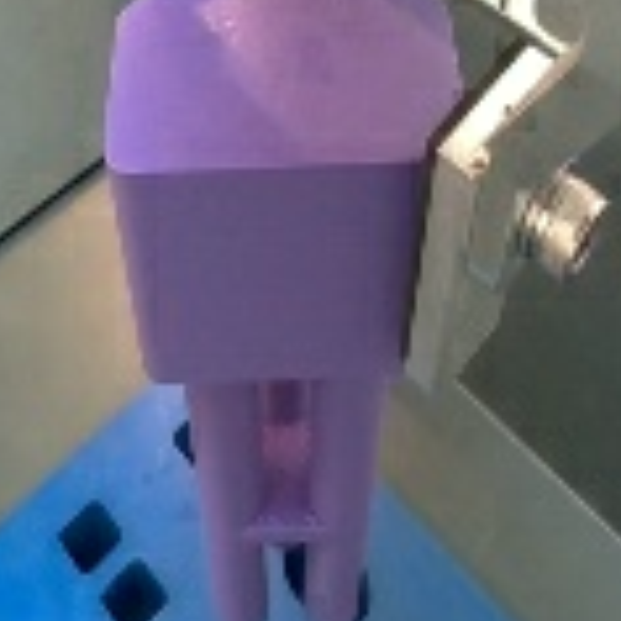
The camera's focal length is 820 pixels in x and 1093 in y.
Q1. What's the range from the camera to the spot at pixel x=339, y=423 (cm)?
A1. Roughly 16.8 cm.

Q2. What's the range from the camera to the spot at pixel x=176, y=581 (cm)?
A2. Roughly 35.6 cm.

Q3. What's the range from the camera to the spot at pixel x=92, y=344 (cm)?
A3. Roughly 48.4 cm.

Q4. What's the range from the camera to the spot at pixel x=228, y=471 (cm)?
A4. Roughly 17.4 cm.

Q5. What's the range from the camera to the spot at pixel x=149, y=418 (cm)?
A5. Roughly 39.9 cm.

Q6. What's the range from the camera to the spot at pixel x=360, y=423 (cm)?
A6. Roughly 16.8 cm.

